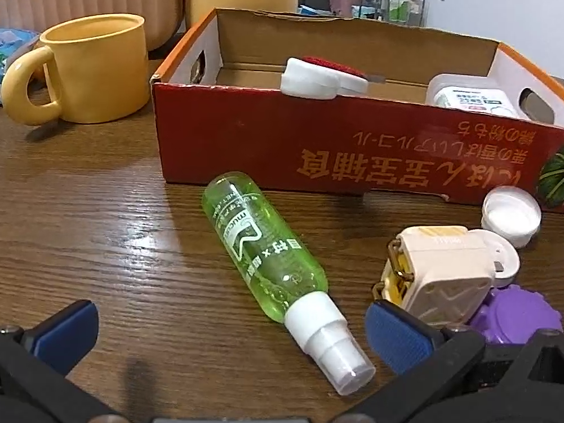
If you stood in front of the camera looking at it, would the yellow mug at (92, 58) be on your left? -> No.
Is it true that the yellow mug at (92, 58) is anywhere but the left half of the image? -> No.
